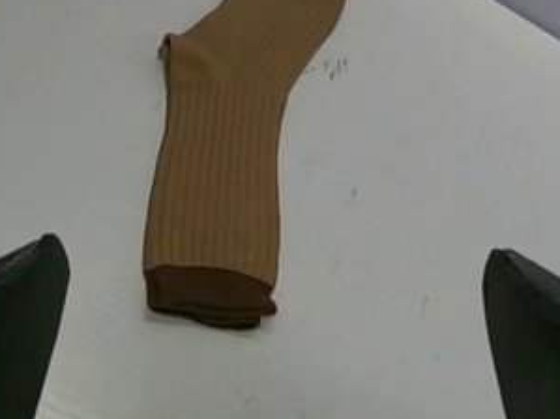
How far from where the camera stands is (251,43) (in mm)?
503

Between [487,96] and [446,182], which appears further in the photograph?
[487,96]

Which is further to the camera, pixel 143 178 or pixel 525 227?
pixel 525 227

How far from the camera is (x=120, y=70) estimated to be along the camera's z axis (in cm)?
47.4

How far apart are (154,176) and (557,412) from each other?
35.9 centimetres

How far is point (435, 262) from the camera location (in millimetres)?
488

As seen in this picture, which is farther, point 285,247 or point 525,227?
point 525,227

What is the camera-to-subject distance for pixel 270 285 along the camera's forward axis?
43.2cm

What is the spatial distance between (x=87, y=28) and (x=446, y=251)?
0.281 metres

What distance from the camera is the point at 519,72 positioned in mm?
600

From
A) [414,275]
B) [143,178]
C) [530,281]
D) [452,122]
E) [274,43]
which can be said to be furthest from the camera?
[452,122]

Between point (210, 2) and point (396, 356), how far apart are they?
27.7 centimetres

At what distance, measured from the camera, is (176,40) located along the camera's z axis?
1.539 feet

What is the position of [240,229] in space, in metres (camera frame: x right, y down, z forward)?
(-0.023, 0.011, 0.439)

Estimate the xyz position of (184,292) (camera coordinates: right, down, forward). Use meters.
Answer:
(-0.052, 0.046, 0.408)

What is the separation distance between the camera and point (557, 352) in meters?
0.107

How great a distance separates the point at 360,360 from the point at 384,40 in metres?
0.256

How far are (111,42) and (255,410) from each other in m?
0.252

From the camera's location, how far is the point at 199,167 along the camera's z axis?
450 millimetres

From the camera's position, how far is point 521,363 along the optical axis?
12.4 cm

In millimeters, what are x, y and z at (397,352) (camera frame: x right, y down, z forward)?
(72, 87, 451)

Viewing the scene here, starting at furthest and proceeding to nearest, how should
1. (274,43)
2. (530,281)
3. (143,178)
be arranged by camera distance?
(274,43) → (143,178) → (530,281)

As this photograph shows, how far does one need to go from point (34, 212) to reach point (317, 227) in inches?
6.72
